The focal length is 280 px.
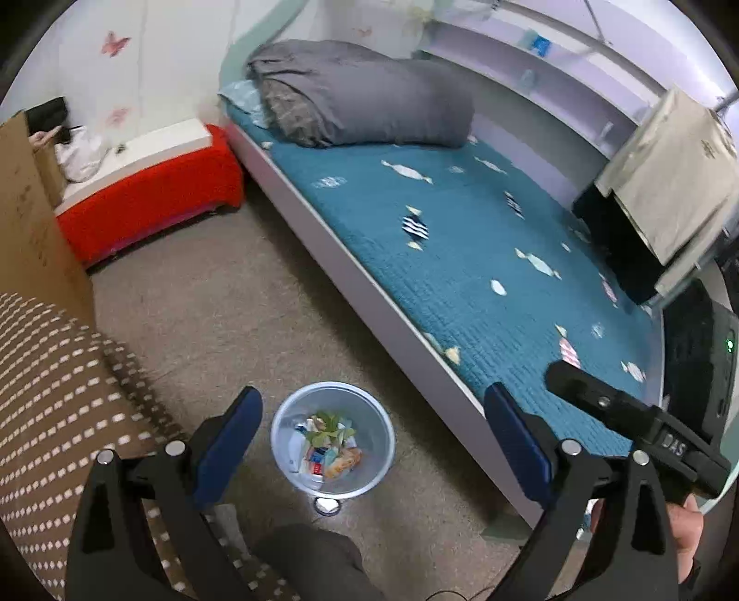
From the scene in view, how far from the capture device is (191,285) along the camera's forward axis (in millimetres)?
895

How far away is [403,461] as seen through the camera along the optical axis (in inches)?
30.33

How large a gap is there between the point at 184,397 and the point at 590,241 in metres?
1.744

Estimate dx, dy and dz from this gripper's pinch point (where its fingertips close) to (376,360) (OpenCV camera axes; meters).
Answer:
(0.016, 0.138, 0.800)

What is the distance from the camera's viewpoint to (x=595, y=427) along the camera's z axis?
0.473 meters

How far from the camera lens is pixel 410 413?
86.0 centimetres

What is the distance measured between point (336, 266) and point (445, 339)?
0.314 metres

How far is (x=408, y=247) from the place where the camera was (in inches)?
24.74

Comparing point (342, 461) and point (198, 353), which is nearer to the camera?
point (342, 461)

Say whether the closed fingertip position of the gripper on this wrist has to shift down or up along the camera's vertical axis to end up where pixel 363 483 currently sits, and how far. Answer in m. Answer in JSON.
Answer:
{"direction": "down", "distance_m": 0.325}

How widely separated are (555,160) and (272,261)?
1.420 metres

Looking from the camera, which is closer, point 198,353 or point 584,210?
point 198,353

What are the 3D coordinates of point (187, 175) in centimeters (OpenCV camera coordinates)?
(-69.6, -49.9, 81.9)

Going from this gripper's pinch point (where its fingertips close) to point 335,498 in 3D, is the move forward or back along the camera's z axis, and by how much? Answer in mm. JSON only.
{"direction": "forward", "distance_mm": 316}

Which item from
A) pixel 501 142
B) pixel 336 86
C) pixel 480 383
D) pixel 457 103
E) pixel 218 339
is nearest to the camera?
pixel 480 383

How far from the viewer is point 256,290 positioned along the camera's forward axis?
0.960m

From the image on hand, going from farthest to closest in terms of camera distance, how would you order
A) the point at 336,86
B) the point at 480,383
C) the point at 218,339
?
the point at 218,339 → the point at 336,86 → the point at 480,383

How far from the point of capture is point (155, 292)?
2.730ft

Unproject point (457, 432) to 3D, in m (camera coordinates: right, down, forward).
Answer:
(0.186, 0.271, 0.560)

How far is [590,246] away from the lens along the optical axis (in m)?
0.999

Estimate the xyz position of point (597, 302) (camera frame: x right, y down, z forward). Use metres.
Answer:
(0.784, -0.022, 0.761)

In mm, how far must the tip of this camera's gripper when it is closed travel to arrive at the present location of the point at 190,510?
98

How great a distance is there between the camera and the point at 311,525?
1.970 ft

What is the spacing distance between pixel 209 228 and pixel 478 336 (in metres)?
1.126

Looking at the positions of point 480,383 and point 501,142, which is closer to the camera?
point 480,383

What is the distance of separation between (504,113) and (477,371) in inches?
55.75

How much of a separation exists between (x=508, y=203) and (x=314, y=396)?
36.75 inches
